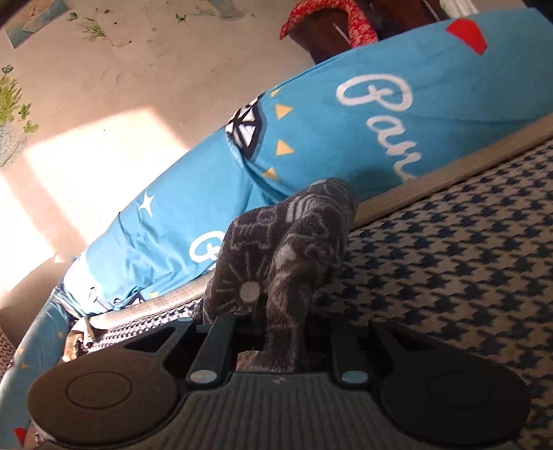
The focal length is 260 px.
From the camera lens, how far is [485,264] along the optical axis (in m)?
0.147

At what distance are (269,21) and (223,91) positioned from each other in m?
0.608

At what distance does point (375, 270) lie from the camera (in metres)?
0.213

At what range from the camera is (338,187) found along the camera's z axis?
0.147m

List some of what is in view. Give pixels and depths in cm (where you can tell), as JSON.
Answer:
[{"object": "sunlit wall", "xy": [103, 138], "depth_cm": 71.8}, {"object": "garment", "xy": [283, 249]}]

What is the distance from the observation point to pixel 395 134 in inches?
9.73

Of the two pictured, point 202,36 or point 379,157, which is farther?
point 202,36

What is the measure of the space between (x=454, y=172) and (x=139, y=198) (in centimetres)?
45.1

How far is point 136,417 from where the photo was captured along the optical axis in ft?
0.123

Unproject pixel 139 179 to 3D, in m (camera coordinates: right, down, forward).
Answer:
(-0.510, -0.219, 0.827)

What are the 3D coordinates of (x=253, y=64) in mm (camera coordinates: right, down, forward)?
(-119, -851, 1039)

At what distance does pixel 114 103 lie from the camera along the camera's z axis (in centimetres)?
71.9

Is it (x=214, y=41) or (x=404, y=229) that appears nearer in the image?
(x=404, y=229)

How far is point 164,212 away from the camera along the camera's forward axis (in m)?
0.363

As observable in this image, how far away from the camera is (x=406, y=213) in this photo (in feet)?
0.781

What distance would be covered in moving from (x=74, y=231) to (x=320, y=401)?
0.967 m

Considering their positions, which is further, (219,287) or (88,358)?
(219,287)

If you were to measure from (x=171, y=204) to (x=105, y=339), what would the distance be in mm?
374
